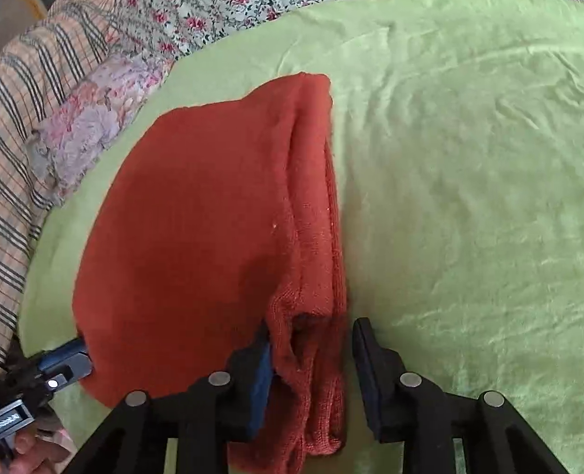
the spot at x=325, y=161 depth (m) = 0.160
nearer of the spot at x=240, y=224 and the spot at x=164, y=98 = spot at x=240, y=224
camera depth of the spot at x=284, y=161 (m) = 0.156
